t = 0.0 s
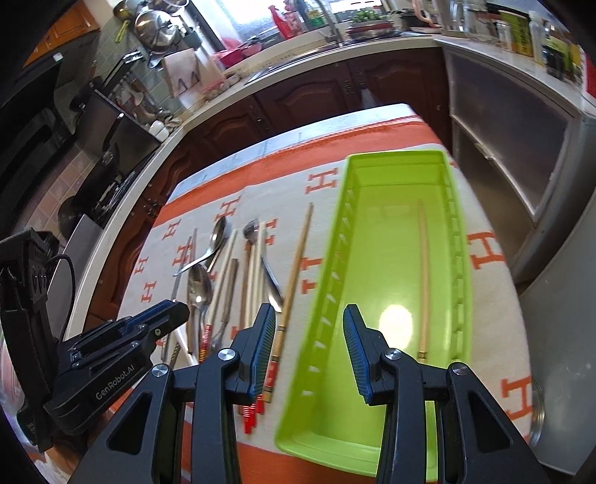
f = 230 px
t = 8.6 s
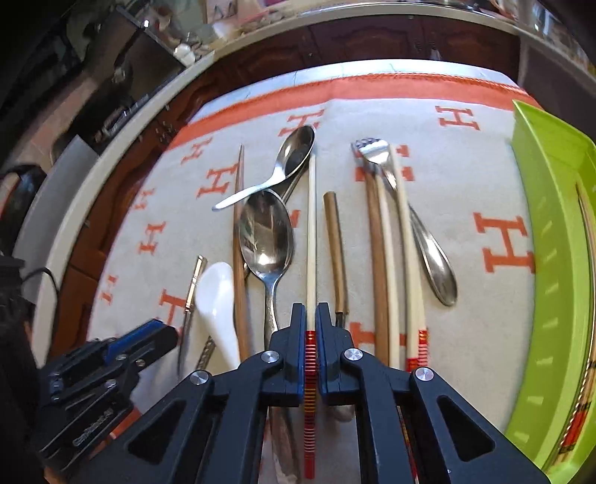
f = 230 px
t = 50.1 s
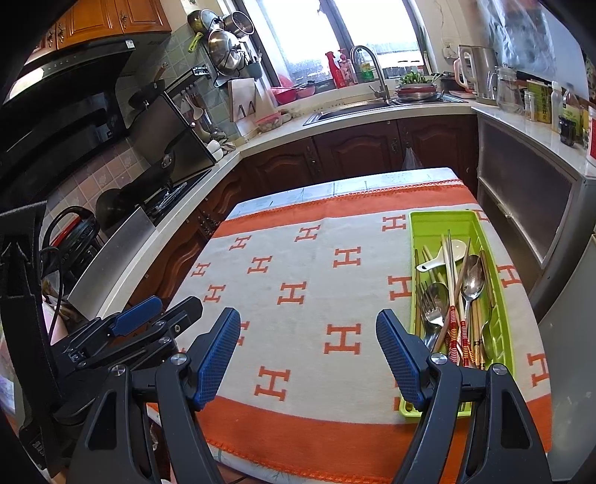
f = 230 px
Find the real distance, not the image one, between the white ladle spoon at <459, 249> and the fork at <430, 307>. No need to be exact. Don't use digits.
five inches
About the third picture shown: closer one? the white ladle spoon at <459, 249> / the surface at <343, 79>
the white ladle spoon at <459, 249>
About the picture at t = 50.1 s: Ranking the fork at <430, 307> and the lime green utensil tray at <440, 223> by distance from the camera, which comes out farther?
the lime green utensil tray
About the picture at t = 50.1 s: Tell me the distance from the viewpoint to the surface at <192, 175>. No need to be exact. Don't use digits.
thirty-nine inches
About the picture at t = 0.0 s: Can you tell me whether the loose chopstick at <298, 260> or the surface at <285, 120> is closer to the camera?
the loose chopstick at <298, 260>
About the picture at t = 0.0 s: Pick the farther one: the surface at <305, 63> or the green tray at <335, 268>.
the surface at <305, 63>
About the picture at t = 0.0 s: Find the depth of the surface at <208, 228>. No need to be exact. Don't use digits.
fifteen inches
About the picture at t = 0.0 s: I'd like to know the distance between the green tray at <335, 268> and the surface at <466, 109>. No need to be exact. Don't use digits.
thirty-two inches
